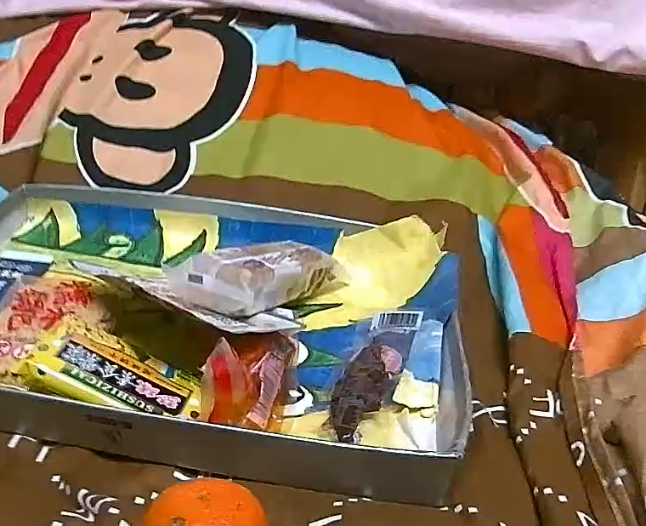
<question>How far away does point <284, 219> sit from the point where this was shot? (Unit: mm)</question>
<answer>about 493 millimetres</answer>
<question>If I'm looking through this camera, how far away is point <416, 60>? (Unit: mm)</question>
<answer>about 743 millimetres</answer>
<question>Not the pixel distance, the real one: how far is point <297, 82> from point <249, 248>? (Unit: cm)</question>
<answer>about 29.8 centimetres</answer>
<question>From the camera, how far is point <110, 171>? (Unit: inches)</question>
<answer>about 21.7 inches</answer>
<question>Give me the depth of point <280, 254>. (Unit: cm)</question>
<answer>about 39.8 centimetres</answer>
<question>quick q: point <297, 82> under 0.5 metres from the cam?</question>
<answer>no</answer>
